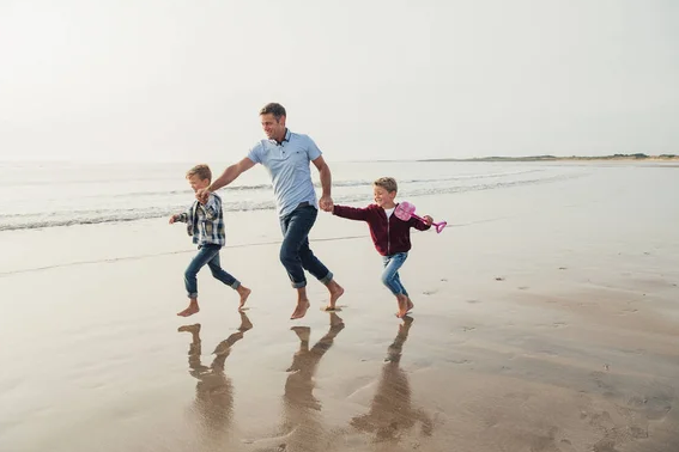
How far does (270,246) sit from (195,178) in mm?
4187

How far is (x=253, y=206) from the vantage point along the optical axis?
17221mm

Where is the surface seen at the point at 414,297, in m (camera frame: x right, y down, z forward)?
(0.91, 0.86, 6.13)

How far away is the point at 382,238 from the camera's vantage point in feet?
17.8

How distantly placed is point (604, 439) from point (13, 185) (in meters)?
32.3

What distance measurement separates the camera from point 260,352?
4.33m

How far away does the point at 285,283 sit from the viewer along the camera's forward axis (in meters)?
6.83

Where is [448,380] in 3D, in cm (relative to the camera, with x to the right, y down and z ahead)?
(78, 110, 363)

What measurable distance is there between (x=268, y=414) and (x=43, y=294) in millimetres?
4390

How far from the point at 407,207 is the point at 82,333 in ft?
11.3

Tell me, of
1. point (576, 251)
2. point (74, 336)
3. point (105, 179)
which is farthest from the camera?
point (105, 179)

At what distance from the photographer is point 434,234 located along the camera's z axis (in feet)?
35.6

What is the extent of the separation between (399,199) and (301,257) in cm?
1578

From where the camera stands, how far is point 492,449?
2692 mm

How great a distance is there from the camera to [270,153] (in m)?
5.25

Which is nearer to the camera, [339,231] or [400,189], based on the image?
[339,231]

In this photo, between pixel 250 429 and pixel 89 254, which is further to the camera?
pixel 89 254

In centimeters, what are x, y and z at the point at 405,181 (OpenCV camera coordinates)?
(437, -298, 3384)

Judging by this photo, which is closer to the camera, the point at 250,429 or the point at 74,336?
the point at 250,429

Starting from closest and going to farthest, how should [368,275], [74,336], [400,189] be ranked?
[74,336]
[368,275]
[400,189]

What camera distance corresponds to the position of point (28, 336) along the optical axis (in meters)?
4.70

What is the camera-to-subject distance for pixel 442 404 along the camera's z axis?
10.7 ft

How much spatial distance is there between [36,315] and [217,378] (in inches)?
112
